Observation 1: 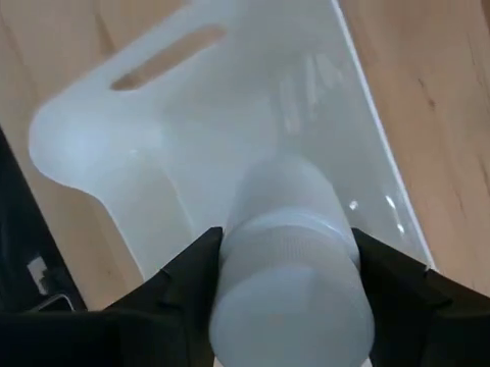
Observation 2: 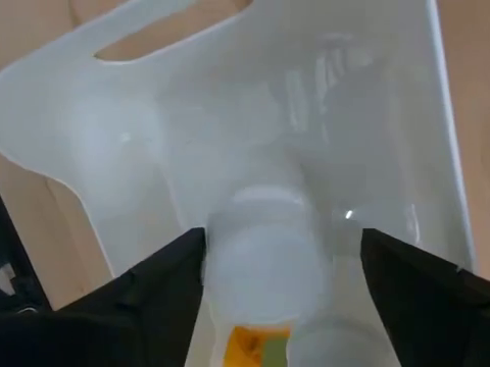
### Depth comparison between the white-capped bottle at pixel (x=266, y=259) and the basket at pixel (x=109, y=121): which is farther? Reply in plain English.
Of the white-capped bottle at pixel (x=266, y=259) and the basket at pixel (x=109, y=121), the one with the larger depth is the basket.

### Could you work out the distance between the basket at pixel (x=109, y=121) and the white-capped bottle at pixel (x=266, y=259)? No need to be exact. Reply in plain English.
The basket at pixel (x=109, y=121) and the white-capped bottle at pixel (x=266, y=259) sit about 144 millimeters from each other.

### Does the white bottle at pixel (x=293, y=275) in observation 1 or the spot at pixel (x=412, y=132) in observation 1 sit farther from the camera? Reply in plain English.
Given the white bottle at pixel (x=293, y=275) in observation 1 and the spot at pixel (x=412, y=132) in observation 1, the farther one from the lens is the spot at pixel (x=412, y=132) in observation 1.

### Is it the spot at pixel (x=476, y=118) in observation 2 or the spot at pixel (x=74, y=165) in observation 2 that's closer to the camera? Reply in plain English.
Comparing the spot at pixel (x=476, y=118) in observation 2 with the spot at pixel (x=74, y=165) in observation 2, the nearer to the camera is the spot at pixel (x=476, y=118) in observation 2.

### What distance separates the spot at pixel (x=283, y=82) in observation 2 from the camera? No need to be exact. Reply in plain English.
The spot at pixel (x=283, y=82) in observation 2 is at a depth of 158 millimeters.

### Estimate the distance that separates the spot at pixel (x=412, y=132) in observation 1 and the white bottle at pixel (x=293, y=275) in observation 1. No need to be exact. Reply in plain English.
Measured point to point, the spot at pixel (x=412, y=132) in observation 1 and the white bottle at pixel (x=293, y=275) in observation 1 are 132 millimeters apart.

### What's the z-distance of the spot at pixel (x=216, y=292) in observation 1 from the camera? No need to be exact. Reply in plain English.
The distance from the camera to the spot at pixel (x=216, y=292) in observation 1 is 78 millimeters.

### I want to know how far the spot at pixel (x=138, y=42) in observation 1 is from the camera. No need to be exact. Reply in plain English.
The spot at pixel (x=138, y=42) in observation 1 is at a depth of 206 millimeters.

